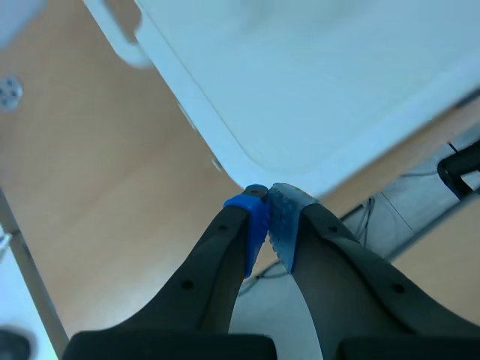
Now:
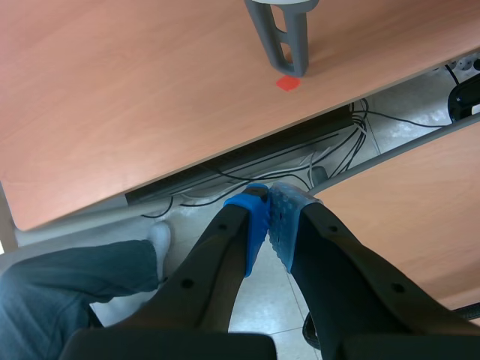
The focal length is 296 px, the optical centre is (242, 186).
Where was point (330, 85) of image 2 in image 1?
[339, 199]
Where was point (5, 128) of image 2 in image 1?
[71, 289]
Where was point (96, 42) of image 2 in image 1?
[138, 203]
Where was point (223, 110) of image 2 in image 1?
hidden
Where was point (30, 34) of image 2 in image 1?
[83, 207]
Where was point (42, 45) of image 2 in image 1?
[94, 214]
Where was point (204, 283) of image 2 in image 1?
on the gripper
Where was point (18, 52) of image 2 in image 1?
[75, 223]
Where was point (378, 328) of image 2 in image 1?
on the gripper
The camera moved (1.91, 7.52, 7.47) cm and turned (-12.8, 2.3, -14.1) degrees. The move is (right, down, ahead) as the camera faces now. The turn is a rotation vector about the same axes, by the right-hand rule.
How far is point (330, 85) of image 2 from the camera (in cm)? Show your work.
Match in image 1: (339, 199)
Lens distortion: small
With the camera's turn undone = (339, 199) rotated by (12.8, -2.3, 14.1) degrees = (329, 155)
Disparity in y = 155 − 85 = 70 px
Pixels from centre = 155 − 186 = -31 px
Depth = (focal length × move down − pixels from centre × move ahead) ÷ disparity = (296 × 7.52 − (-31) × 7.47) ÷ 70 = (2225.92 − (-231.57)) ÷ 70 = 2457.49 ÷ 70 = 35.1 cm
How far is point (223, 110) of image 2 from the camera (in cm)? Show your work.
Match in image 1: hidden, so can't triangulate
Estimated depth ≈ 37.9 cm
